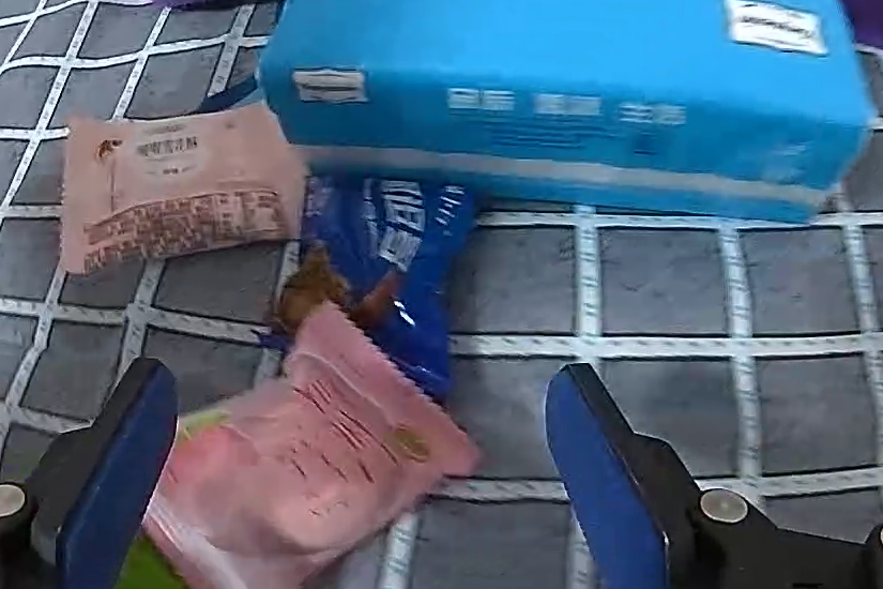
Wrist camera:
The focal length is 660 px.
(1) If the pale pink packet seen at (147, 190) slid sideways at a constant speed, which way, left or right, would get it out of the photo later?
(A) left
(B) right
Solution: B
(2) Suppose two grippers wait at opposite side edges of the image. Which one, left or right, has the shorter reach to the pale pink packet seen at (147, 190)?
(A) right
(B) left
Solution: B
